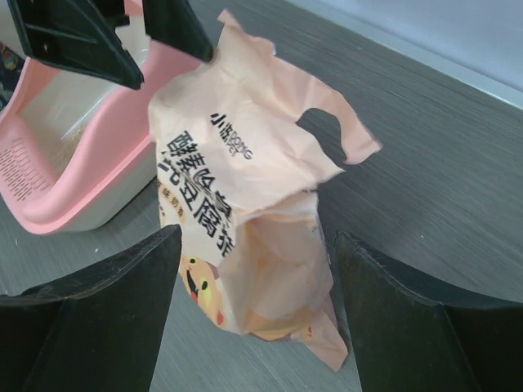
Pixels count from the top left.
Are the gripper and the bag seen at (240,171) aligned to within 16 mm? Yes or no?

No.

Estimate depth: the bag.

229 mm.

